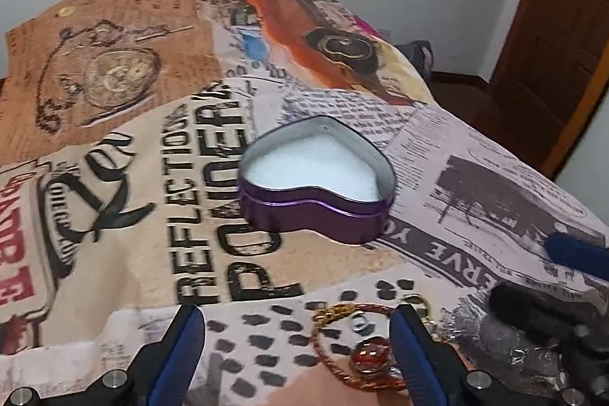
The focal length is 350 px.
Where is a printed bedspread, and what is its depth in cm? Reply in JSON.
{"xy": [138, 128], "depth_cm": 30.4}
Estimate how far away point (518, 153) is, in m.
1.503
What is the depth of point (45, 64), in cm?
40.0
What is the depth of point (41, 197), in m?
0.210
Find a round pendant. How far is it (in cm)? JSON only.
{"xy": [369, 356], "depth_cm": 15.2}
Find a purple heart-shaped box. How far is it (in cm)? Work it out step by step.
Position in the image: (313, 174)
Edge pixels: (239, 164), (395, 189)
Size in pixels = sqrt((395 - 239)**2 + (189 - 164)**2) = 158 px
Physical size ~ 9.8 cm
Depth = focal length * physical size / size in pixels = 350 * 9.8 / 158 = 21.7 cm
